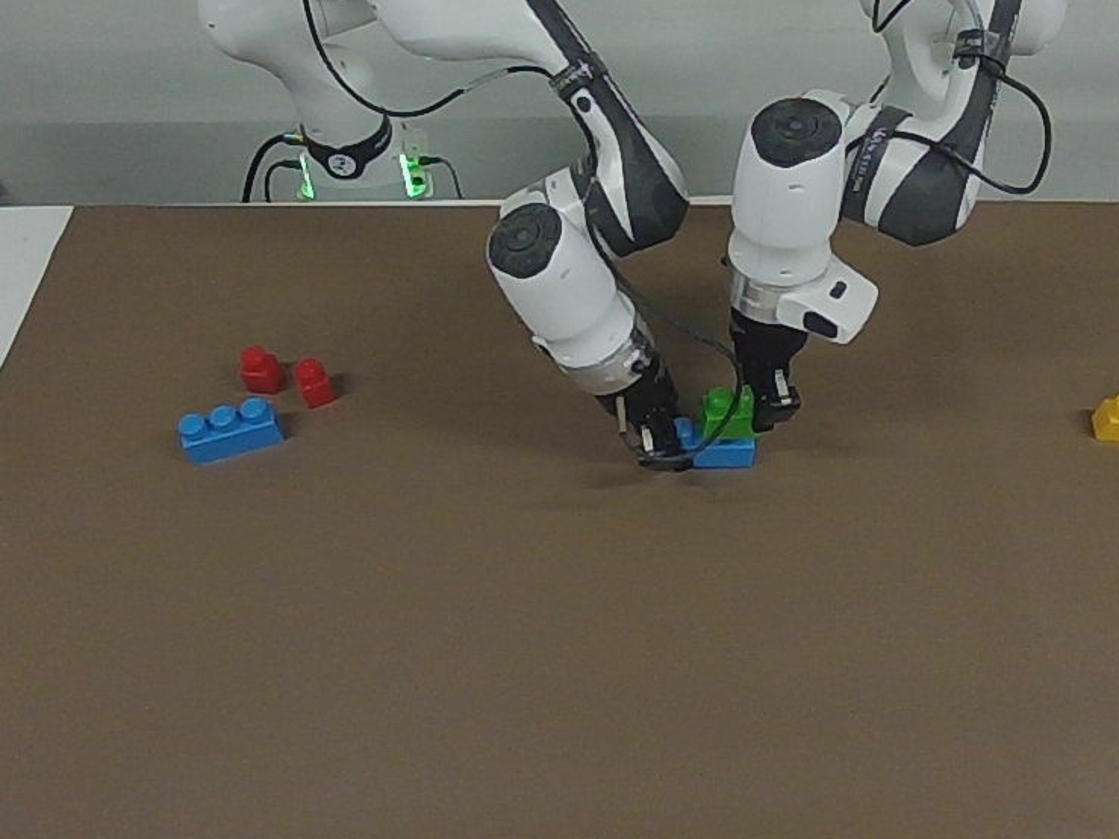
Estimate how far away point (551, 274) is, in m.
0.753
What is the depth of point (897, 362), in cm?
109.8
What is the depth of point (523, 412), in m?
1.047
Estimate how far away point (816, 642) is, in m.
0.899
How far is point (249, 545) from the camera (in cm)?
94.5
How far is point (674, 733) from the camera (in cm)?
84.8
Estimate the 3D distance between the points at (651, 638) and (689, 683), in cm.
5.6
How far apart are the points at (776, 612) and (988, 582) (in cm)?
22.0
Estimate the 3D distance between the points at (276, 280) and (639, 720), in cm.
69.3
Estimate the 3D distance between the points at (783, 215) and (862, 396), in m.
0.401
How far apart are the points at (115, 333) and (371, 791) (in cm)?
63.7
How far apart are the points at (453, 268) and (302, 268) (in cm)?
18.8
